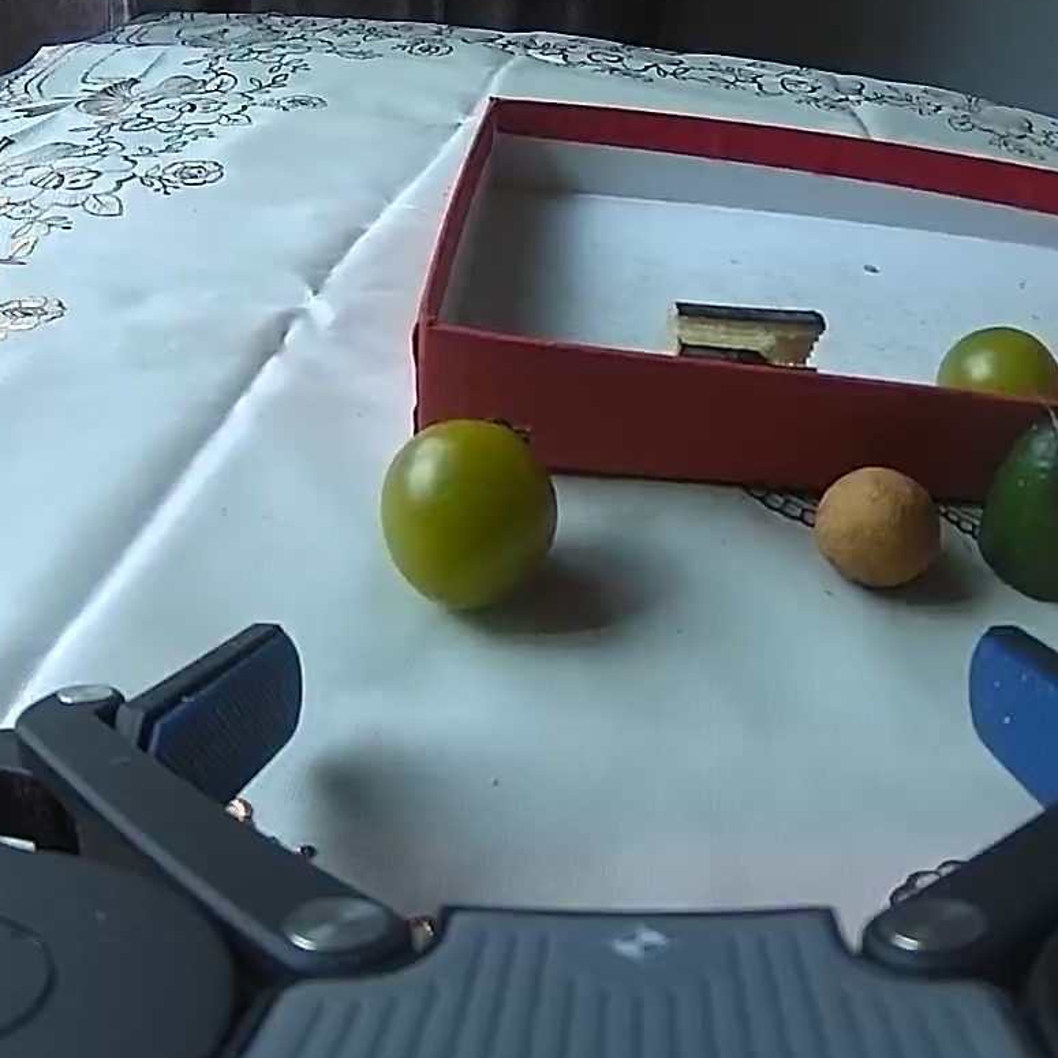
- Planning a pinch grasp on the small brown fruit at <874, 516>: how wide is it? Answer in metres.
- Approximately 0.026 metres.
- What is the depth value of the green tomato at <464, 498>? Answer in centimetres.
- It's roughly 17.8 centimetres from the lens.
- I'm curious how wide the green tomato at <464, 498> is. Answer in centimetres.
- Roughly 3.3 centimetres.
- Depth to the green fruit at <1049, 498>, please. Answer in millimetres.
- Estimated at 206 millimetres.
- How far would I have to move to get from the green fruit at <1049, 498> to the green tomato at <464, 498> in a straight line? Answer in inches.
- I get 4.8 inches.
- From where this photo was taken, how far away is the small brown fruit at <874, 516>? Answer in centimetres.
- About 20.1 centimetres.
